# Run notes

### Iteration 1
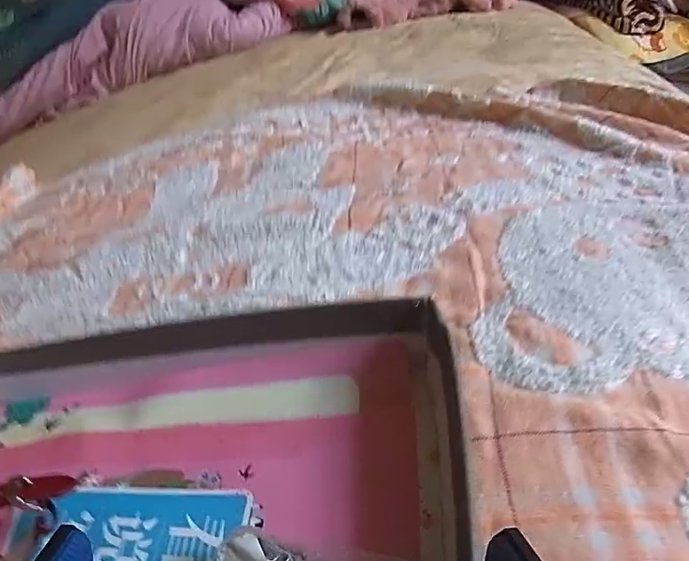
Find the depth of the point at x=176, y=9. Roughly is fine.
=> 124 cm
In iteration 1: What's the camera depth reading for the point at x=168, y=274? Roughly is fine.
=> 38 cm

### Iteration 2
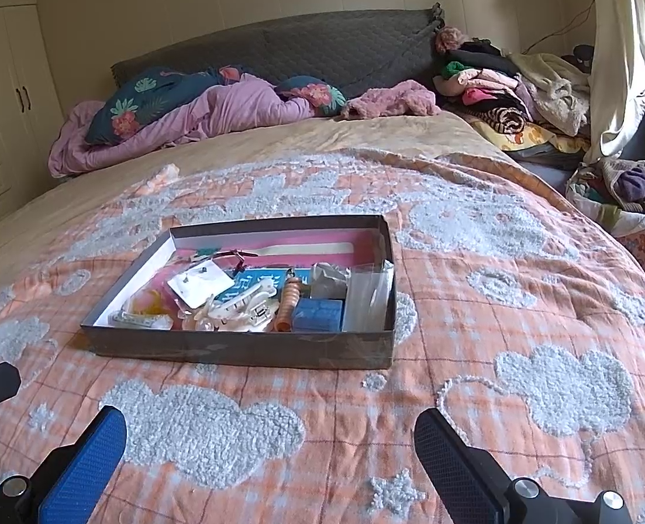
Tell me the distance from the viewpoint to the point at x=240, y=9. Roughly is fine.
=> 188 cm
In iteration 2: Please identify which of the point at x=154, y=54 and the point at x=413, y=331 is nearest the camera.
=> the point at x=413, y=331
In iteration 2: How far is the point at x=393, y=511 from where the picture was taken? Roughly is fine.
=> 17 cm
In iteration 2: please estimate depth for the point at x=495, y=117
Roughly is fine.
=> 140 cm
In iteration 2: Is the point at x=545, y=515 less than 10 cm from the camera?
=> yes
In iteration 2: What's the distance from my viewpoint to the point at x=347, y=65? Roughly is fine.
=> 186 cm
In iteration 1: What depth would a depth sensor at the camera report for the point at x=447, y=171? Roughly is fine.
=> 44 cm
